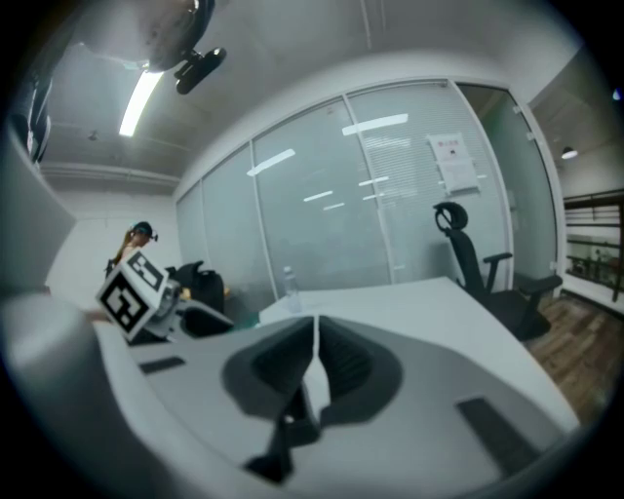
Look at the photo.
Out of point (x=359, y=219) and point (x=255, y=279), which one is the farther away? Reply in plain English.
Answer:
Of point (x=359, y=219) and point (x=255, y=279), the one sitting further away is point (x=255, y=279).
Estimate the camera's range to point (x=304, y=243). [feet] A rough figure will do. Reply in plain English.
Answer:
Relative to the camera, point (x=304, y=243) sits at a depth of 4 feet.
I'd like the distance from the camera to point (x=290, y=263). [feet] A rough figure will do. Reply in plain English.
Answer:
Looking through the camera, point (x=290, y=263) is about 4 feet away.
